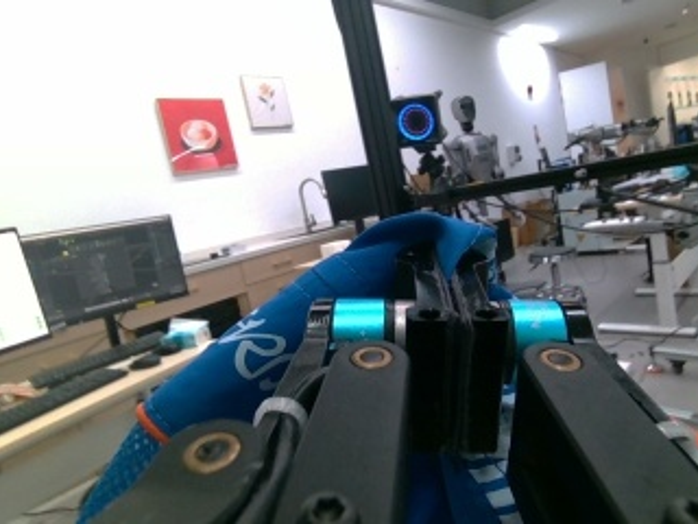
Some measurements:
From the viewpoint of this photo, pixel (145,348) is 169.4 cm away.
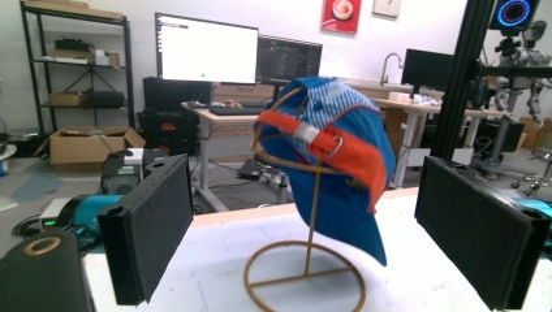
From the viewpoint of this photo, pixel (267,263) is 38.9 cm away.
